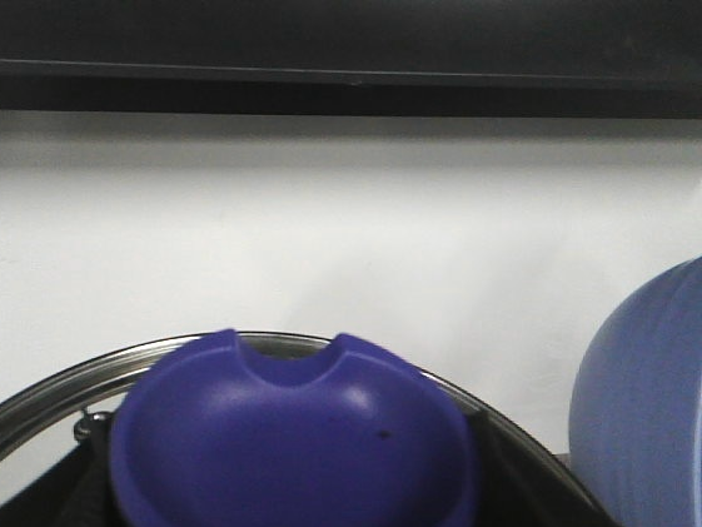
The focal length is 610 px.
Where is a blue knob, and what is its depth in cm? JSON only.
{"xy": [310, 478], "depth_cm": 10.8}
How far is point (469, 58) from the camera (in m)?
0.33
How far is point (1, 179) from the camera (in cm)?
35.7
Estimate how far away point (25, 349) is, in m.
0.40
